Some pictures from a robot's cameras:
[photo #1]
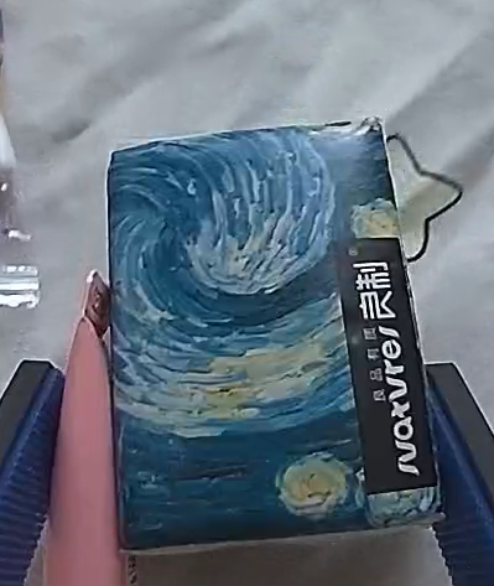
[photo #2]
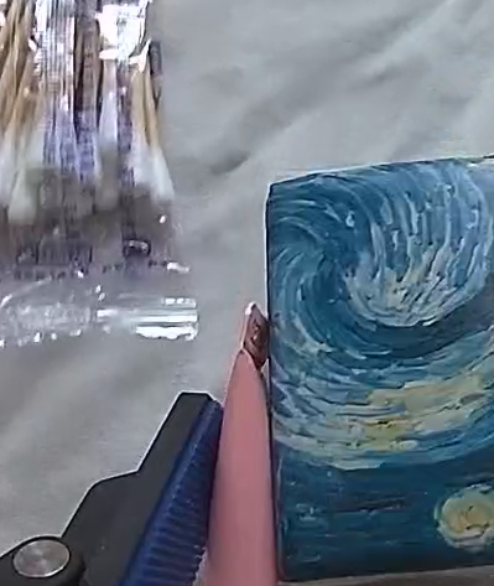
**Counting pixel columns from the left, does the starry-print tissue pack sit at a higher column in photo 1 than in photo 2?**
no

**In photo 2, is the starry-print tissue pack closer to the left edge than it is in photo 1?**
no

